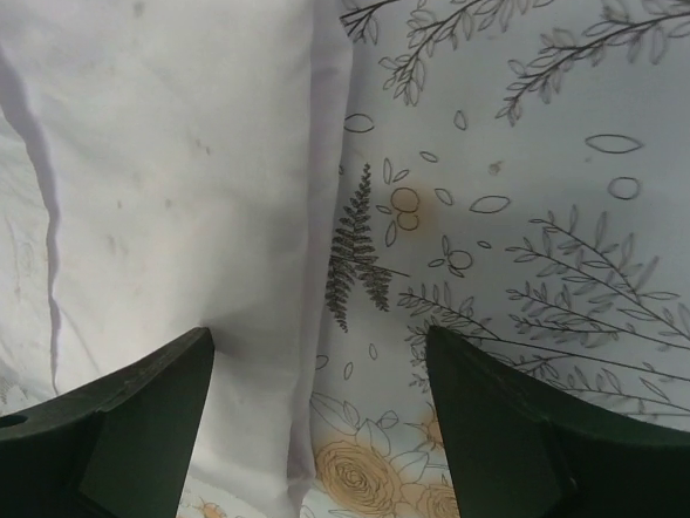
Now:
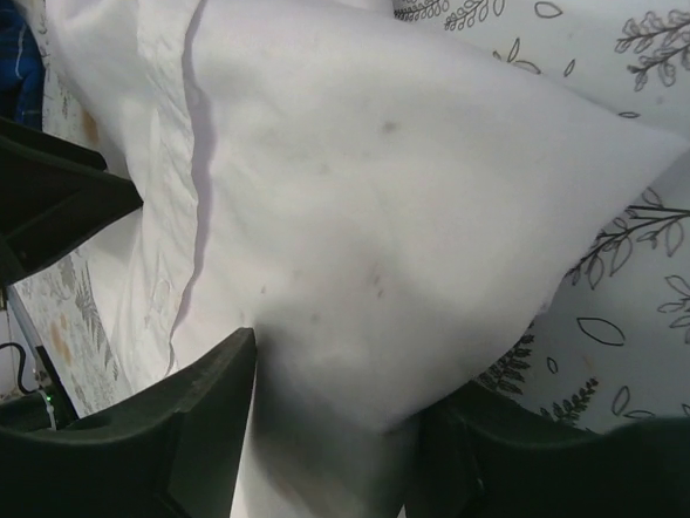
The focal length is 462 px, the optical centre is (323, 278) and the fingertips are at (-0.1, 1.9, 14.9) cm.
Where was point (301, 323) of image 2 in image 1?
[160, 214]
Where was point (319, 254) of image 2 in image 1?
[147, 149]
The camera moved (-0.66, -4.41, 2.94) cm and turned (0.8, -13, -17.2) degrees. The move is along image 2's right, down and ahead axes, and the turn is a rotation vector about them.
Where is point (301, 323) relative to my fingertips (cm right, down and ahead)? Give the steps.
In image 1: (160, 214)
Lens distortion: small
With the camera's turn undone = (160, 214) rotated by (-0.8, 13, 17.2) degrees = (293, 195)
Shift in y = 195 - 323 = -128 px
Pixels from centre = 195 - 278 = -83 px
Depth = (focal length × move down - pixels from centre × move ahead) / shift = (462 × (-4.41) - (-83) × 2.94) / (-128) = (-2037.42 - (-244.02)) / (-128) = -1793.4 / (-128) = 14.0 cm
Right of the camera = (x - centre x) × depth / focal length = (301 - 323) × 14.0 / 462 = -0.7 cm
Down from the camera = (y - centre y) × depth / focal length = (323 - 278) × 14.0 / 462 = 1.4 cm
From the fingertips = (right, down, depth) - fingertips = (-0.7, 1.4, 14.0) - (-0.1, 1.9, 14.9) = (-0.6, -0.5, -0.9) cm
Is that point where the fingertips would close? yes
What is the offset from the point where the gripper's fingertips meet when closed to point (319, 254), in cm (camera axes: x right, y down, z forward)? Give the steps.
In image 1: (147, 149)
Lens distortion: small
With the camera's turn undone = (147, 149) rotated by (-0.8, 13, 17.2) degrees = (300, 133)
Shift in y = 133 - 254 = -121 px
Pixels from centre = 133 - 278 = -145 px
Depth = (focal length × move down - pixels from centre × move ahead) / shift = (462 × (-4.41) - (-145) × 2.94) / (-121) = (-2037.42 - (-426.3)) / (-121) = -1611.12 / (-121) = 13.3 cm
Right of the camera = (x - centre x) × depth / focal length = (319 - 323) × 13.3 / 462 = -0.1 cm
Down from the camera = (y - centre y) × depth / focal length = (254 - 278) × 13.3 / 462 = -0.7 cm
From the fingertips = (right, down, depth) - fingertips = (-0.1, -0.7, 13.3) - (-0.1, 1.9, 14.9) = (0.0, -2.6, -1.6) cm
Is that point where the fingertips would close? no
